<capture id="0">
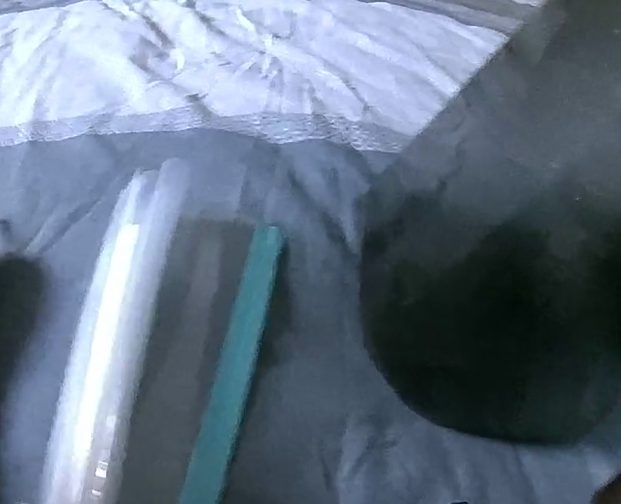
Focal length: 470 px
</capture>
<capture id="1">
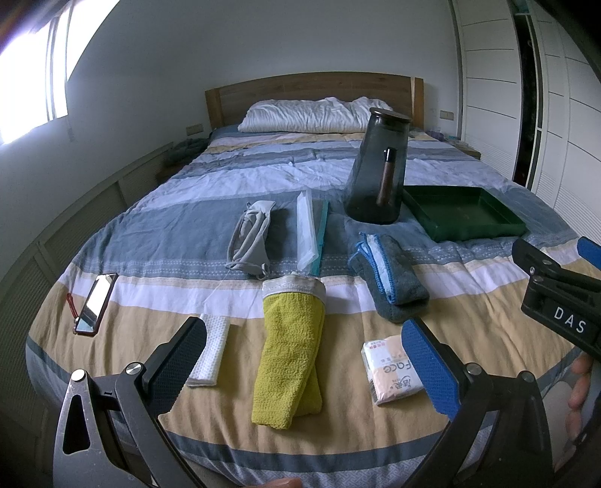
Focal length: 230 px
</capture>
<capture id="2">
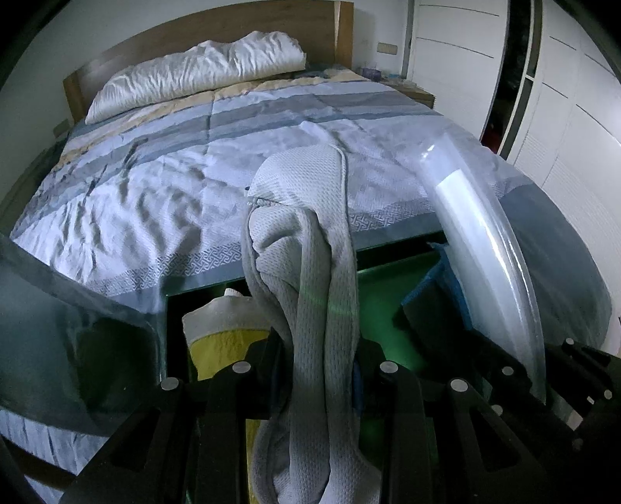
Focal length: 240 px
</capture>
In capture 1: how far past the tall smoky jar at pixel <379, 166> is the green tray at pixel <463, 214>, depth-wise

7.9 centimetres

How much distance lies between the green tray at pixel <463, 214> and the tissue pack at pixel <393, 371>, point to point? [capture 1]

49.9 centimetres

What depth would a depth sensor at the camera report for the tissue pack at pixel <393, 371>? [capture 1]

20.5 centimetres

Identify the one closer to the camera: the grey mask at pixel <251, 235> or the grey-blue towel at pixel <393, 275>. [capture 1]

the grey-blue towel

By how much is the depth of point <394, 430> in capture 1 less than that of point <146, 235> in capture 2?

7.9 centimetres

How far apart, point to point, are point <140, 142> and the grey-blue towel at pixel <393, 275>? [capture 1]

187.2 centimetres

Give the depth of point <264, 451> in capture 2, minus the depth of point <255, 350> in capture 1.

-19.8 centimetres

